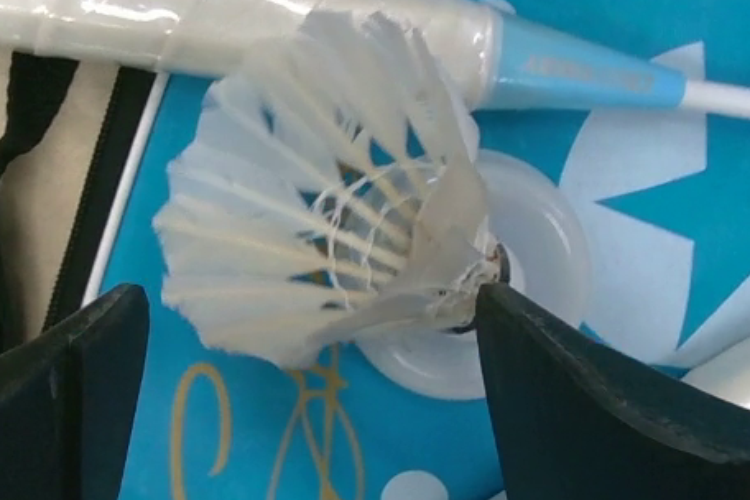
> How wide is the white shuttlecock, so I know how far to open the claw? A rough figure will do. Say it as you would aloud.
Sixty-six millimetres.
> What's the distance to the white shuttlecock from the camera position? A rough figure will do. Say it as you would aloud.
One hundred forty-eight millimetres.
